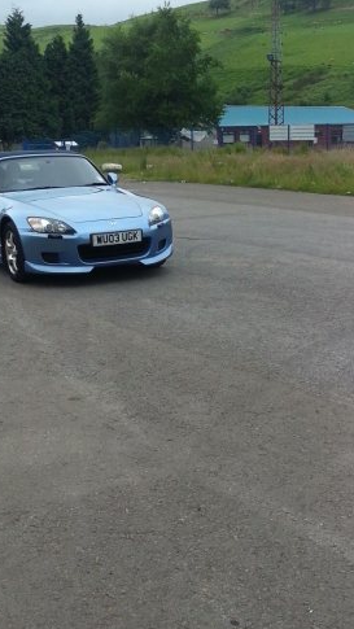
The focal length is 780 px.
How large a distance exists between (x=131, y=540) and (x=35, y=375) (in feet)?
7.67

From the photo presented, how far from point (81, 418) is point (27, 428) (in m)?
0.31

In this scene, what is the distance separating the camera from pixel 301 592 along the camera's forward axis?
9.25 feet

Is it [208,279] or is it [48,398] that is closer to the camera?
[48,398]

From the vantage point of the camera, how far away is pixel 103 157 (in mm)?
42831

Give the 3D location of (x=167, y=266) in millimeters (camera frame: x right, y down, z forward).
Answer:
(-107, -573, 9233)

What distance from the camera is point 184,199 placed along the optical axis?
19167mm

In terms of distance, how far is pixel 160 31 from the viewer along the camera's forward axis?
56151mm

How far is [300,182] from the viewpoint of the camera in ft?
69.0

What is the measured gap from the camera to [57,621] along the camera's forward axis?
8.96 feet

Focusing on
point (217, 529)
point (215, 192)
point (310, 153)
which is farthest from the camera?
point (310, 153)

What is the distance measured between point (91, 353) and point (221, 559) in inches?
116

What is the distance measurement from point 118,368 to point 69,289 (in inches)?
112

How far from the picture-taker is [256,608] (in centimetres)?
273

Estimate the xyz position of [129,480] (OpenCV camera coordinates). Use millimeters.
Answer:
(-228, 790, 3721)

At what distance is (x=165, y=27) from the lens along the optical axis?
2200 inches

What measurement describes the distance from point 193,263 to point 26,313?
282cm

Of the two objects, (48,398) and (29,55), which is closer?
(48,398)

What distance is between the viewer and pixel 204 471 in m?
3.78

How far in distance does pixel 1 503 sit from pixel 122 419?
106 cm

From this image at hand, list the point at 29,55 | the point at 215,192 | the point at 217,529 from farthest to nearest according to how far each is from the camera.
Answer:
1. the point at 29,55
2. the point at 215,192
3. the point at 217,529

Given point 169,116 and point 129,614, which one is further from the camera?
point 169,116

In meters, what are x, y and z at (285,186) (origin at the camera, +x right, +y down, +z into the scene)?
(3.02, -3.56, 21.32)
